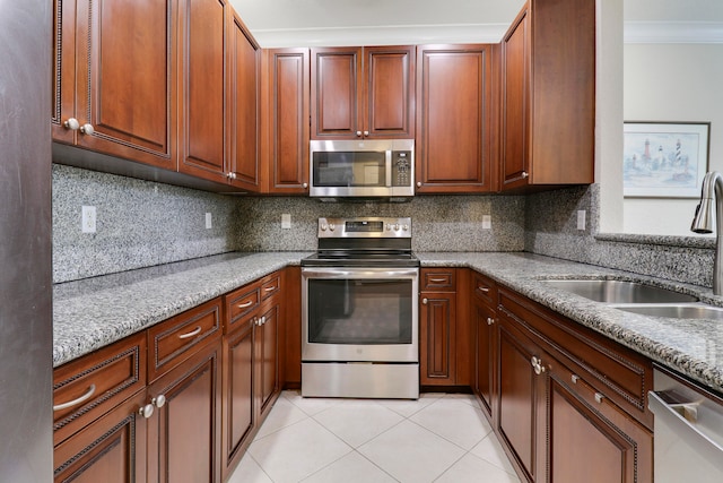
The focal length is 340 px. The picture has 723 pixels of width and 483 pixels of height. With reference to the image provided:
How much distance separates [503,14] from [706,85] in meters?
1.81

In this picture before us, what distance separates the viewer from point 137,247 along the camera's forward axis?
1.64 m

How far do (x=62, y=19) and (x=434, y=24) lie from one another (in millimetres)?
2493

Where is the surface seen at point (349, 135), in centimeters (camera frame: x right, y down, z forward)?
(-8, -75, 242)

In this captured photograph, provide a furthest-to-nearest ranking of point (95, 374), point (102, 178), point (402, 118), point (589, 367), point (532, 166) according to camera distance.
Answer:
point (402, 118) > point (532, 166) > point (102, 178) > point (589, 367) > point (95, 374)

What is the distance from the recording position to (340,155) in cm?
240

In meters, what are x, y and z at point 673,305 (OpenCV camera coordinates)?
(0.94, 0.19, 1.03)

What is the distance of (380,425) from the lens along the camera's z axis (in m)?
1.91

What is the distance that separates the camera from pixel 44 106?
487 mm

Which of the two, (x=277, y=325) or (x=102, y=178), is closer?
(x=102, y=178)

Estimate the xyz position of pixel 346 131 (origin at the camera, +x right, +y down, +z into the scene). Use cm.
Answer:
(-11, -78, 242)

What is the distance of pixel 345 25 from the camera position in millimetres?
2682

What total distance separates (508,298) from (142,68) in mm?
1710

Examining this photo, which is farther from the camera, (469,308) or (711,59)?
(711,59)

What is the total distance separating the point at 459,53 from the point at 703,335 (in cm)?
224

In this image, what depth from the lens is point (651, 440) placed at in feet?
2.29

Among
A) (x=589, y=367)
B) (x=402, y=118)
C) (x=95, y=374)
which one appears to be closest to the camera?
(x=95, y=374)

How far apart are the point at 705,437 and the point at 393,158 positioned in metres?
2.06

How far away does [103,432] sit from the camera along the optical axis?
0.75m

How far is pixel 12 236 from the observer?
44 centimetres

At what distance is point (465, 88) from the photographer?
7.82 ft

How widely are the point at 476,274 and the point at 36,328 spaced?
1.97m
